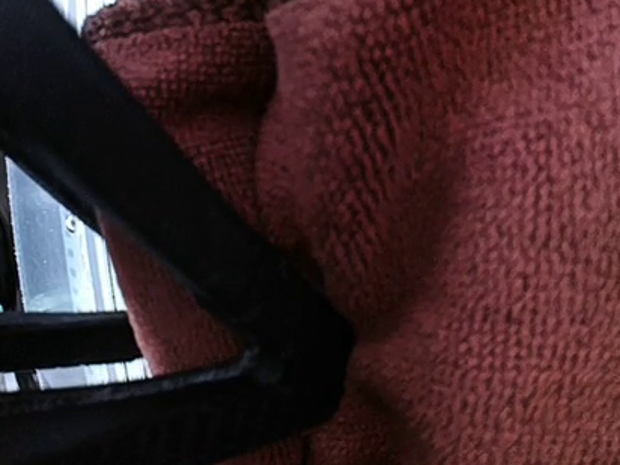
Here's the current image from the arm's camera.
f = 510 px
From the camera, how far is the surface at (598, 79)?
5.1 centimetres
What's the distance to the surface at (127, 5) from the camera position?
6.8 centimetres
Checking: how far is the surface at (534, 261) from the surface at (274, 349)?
3.4 centimetres
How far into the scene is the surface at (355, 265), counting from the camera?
7.1 centimetres
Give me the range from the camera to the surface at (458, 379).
6.6 centimetres
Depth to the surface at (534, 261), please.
5.8 centimetres
